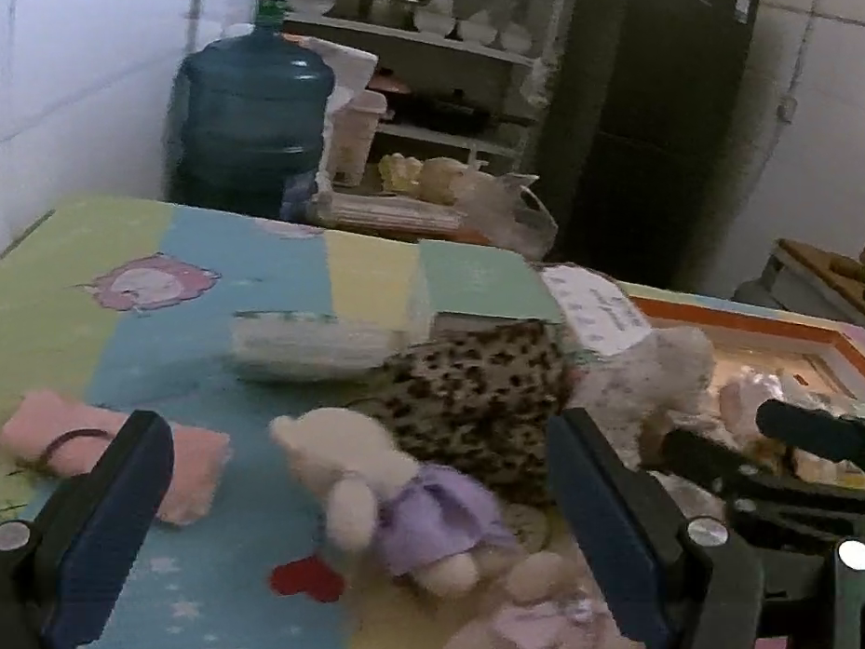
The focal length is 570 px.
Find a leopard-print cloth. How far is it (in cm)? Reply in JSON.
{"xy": [471, 403], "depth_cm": 23.8}
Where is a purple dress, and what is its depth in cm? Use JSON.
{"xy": [406, 506], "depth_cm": 18.8}
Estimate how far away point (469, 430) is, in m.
0.24
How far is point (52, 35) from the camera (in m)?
0.41
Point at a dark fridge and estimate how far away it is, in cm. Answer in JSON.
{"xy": [648, 105], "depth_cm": 178.4}
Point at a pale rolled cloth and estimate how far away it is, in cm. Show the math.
Location: (304, 347)
Endpoints: (230, 347), (406, 347)
Span in pixels = 406 - 230 = 176 px
True span ≈ 8.2 cm
Distance = focal length · true span / span in pixels = 570 · 8.2 / 176 = 26.6 cm
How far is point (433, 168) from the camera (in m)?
1.31
